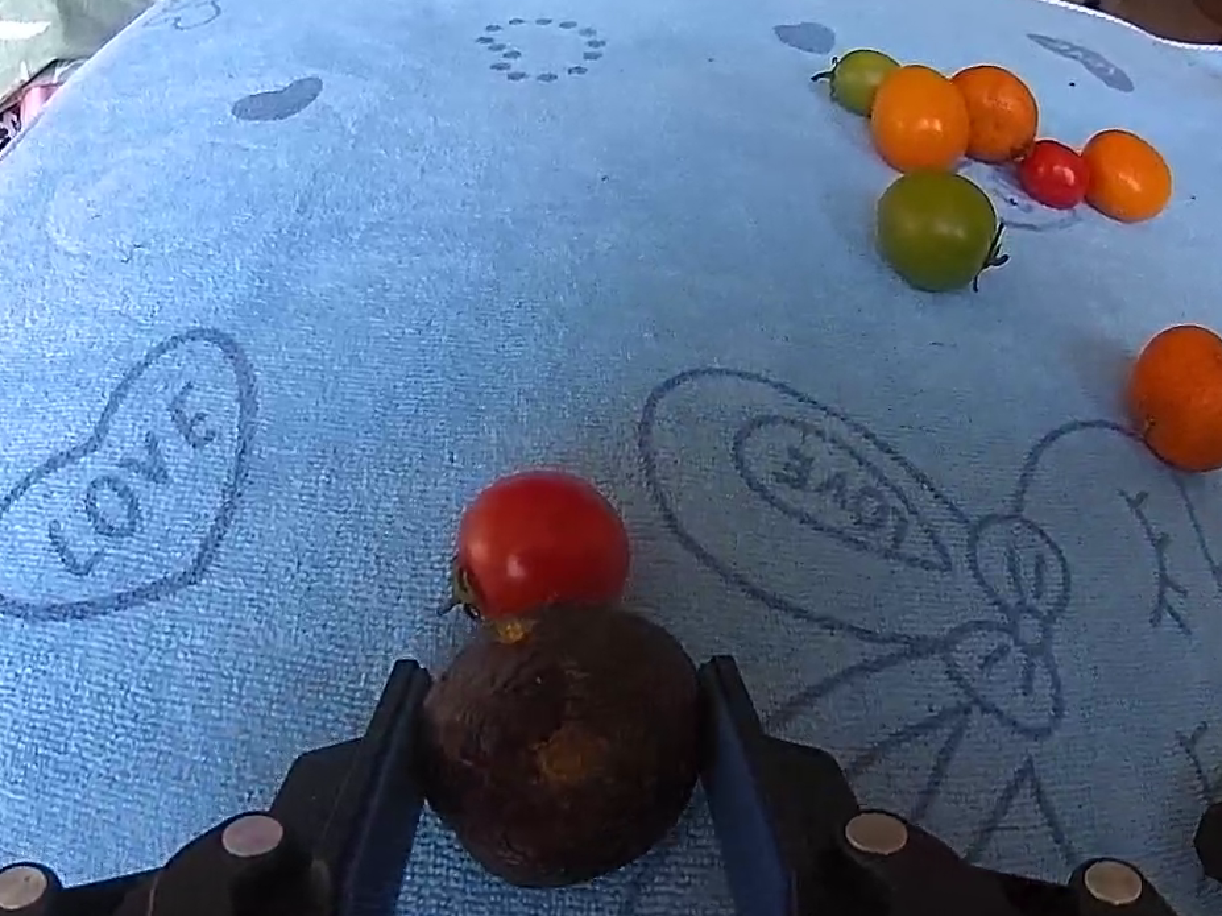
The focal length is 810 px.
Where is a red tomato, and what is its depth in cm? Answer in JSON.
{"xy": [543, 543], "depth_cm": 12.6}
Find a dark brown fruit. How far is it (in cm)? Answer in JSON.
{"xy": [560, 765], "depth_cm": 9.8}
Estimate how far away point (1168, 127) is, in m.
0.323
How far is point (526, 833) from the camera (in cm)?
9.8
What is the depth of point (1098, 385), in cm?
19.3
